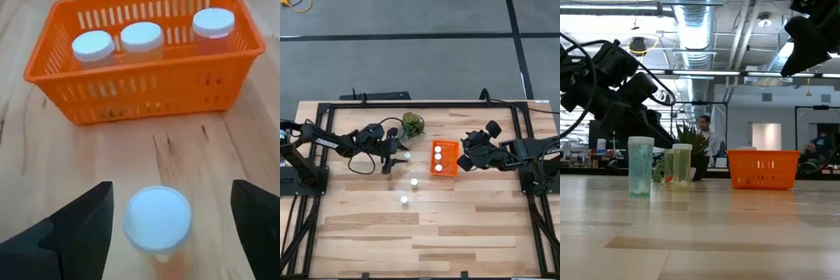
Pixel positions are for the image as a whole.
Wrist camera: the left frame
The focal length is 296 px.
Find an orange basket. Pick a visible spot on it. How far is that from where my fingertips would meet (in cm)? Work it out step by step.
Where the fingertips would meet: pixel (175, 194), depth ≈ 11.0 cm
Orange basket: pixel (146, 84), depth ≈ 19.3 cm
Forward = object depth - fingertip depth = 19.3 - 11.0 = 8.3 cm
Right of the fingertips ≈ -1.1 cm
Down from the fingertips ≈ -5.7 cm
Straight-line distance = sqrt(forward^2 + right^2 + down^2) = sqrt(8.3^2 + (-1.1)^2 + (-5.7)^2) = 10.1 cm
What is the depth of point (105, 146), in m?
0.217
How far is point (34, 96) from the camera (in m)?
0.267
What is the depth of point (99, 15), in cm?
26.2
